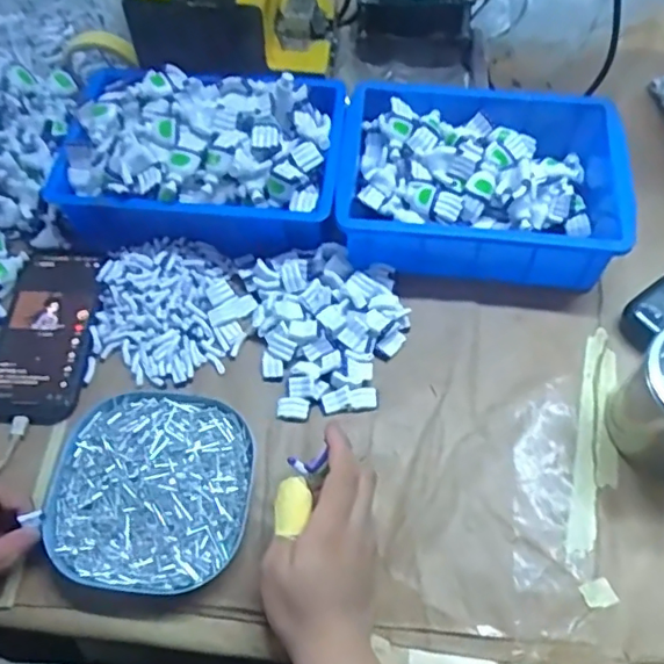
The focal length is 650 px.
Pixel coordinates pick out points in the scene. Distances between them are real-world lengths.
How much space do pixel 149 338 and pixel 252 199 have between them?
14.9 centimetres

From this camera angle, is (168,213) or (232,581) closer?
(232,581)

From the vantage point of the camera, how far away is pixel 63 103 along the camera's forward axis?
68.0cm

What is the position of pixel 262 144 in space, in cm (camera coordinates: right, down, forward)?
(-6.0, -16.2, 56.2)

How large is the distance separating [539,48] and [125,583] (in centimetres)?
66.7

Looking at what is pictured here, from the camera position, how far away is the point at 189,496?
0.47 m

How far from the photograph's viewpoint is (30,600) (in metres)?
0.47

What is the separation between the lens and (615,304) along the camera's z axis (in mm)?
565

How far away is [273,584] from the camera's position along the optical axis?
41.0cm

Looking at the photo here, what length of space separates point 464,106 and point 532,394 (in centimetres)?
28.6

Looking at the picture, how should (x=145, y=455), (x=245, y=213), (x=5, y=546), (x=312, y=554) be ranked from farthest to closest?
(x=245, y=213)
(x=145, y=455)
(x=5, y=546)
(x=312, y=554)

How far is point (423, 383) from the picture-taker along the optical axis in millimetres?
533

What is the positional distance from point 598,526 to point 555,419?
0.281 ft

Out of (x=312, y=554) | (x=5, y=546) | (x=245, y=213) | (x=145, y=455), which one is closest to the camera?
(x=312, y=554)

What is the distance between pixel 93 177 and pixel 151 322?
145 millimetres

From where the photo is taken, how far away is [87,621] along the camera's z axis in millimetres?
459

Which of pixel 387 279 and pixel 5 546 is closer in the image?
pixel 5 546

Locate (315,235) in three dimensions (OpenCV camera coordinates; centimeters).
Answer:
(-1.5, -8.5, 57.0)

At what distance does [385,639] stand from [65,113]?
1.913 feet

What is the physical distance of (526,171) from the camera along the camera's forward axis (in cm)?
56.8

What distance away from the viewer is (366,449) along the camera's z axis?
50.6cm

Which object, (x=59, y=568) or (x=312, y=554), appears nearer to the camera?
(x=312, y=554)

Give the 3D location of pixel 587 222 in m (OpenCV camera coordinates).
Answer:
(0.234, -0.100, 0.596)
